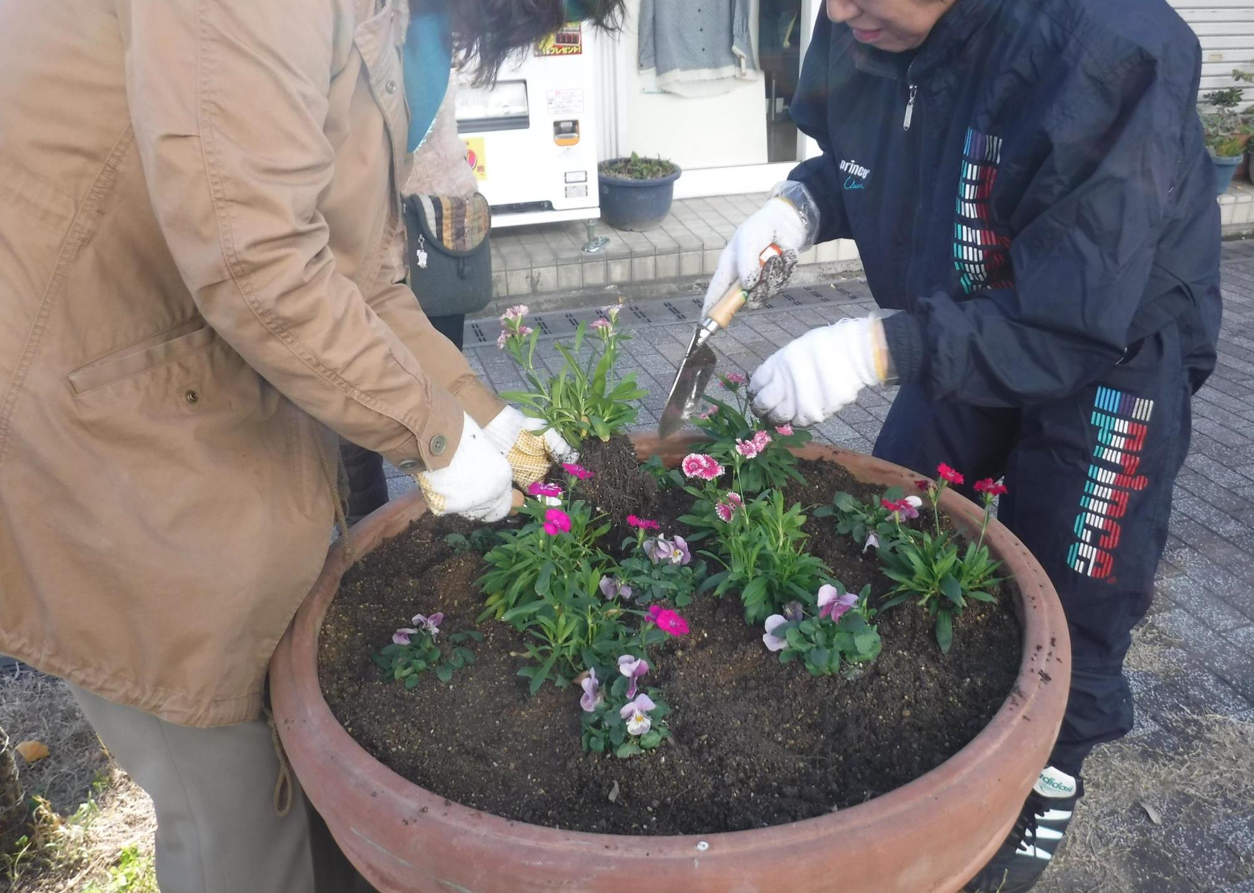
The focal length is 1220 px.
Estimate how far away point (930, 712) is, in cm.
113.9
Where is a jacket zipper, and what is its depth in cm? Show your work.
Pixel: (916, 192)
Endpoints: (911, 61), (911, 310)
Apparent span = 310 − 61 = 249 px
Real span ≈ 29.2 cm
Depth = focal length × real span / apparent span = 1220 × 29.2 / 249 = 143.1 cm
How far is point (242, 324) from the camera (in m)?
1.030
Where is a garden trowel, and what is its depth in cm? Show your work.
Pixel: (702, 357)
Endpoints: (659, 435), (772, 244)
Apparent span = √((772 − 659)² + (435 − 244)²) = 222 px
Real span ≈ 26.7 cm
Depth = focal length × real span / apparent span = 1220 × 26.7 / 222 = 146.7 cm
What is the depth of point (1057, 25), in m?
1.201
